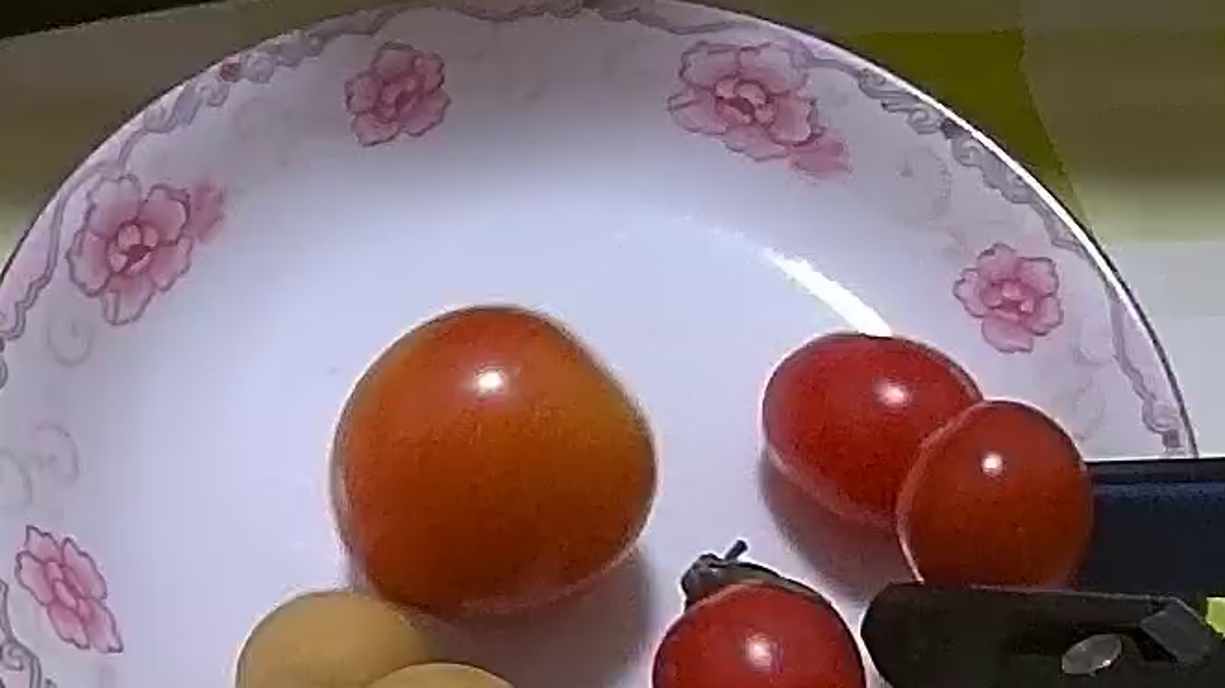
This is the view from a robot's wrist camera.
Pretend the robot grabs the flowered plate at pixel (700, 185) and brings it to the large red-orange tomato at pixel (494, 470). Does the gripper carry it left or right in the frame? -> left
width of the large red-orange tomato at pixel (494, 470) less than 0.7 inches? -> no
Down or up in the picture: which way must the large red-orange tomato at pixel (494, 470) go to end up at the flowered plate at pixel (700, 185)? -> up
